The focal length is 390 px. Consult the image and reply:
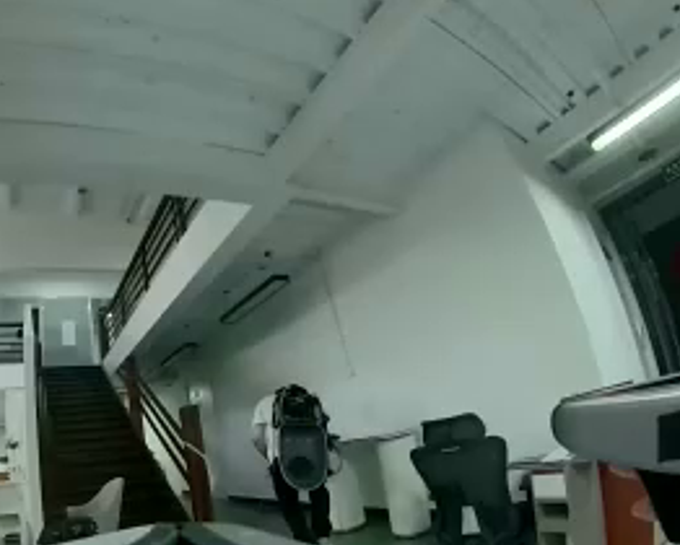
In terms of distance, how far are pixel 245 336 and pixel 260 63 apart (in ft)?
11.808

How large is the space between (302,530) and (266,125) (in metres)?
2.599

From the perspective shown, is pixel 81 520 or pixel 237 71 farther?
pixel 237 71

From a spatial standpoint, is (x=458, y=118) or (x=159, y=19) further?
(x=458, y=118)

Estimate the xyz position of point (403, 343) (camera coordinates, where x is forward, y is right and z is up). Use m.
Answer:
(3.308, 0.524, -0.561)

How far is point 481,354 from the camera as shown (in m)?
2.849

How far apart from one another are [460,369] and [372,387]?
0.842 m

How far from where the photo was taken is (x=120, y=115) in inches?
71.08

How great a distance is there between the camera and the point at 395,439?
2795 mm

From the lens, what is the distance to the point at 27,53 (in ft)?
4.122

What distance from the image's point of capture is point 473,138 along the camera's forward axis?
9.788 feet

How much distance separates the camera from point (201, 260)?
314.9 cm

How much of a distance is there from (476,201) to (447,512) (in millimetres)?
2020

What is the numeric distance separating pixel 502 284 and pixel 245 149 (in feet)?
6.208

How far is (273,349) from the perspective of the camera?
4466 millimetres

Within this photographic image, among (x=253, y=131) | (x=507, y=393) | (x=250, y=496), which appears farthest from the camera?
(x=250, y=496)

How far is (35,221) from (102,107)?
558.6cm

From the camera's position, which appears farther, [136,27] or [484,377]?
[484,377]

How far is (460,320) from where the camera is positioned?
9.802 feet

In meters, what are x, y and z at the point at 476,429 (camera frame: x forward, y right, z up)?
(2.045, 0.741, -0.771)

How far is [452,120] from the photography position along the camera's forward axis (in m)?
2.842

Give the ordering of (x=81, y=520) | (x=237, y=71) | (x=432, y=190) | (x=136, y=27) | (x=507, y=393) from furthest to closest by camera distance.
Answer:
(x=432, y=190) → (x=507, y=393) → (x=237, y=71) → (x=136, y=27) → (x=81, y=520)

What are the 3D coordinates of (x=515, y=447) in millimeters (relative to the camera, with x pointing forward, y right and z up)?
(2577, 1224, -1086)
